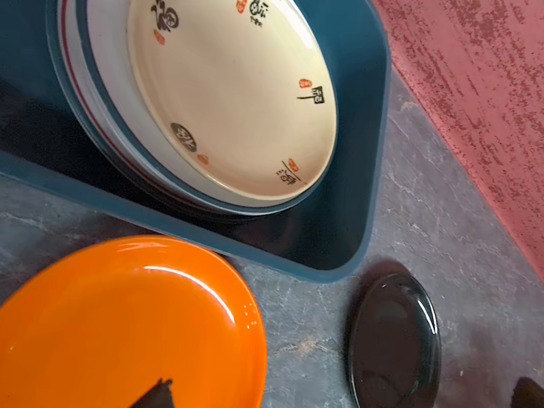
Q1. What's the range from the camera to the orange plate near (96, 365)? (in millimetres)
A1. 204 millimetres

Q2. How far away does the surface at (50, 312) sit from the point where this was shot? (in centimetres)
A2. 19.3 centimetres

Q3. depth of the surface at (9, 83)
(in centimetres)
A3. 21.3 centimetres

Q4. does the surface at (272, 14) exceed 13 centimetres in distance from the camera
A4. Yes

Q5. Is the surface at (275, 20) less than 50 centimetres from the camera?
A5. Yes

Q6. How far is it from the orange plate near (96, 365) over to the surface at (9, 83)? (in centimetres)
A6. 14.5 centimetres

